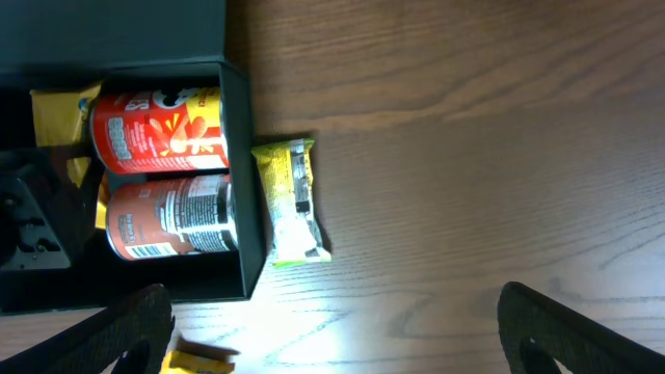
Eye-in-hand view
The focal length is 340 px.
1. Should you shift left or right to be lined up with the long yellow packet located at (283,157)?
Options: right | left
left
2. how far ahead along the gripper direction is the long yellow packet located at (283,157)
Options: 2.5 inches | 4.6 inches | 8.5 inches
8.5 inches
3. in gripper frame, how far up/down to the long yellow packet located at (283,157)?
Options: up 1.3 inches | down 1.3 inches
down 1.3 inches
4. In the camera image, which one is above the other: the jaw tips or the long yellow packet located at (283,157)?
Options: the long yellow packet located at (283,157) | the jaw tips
the long yellow packet located at (283,157)
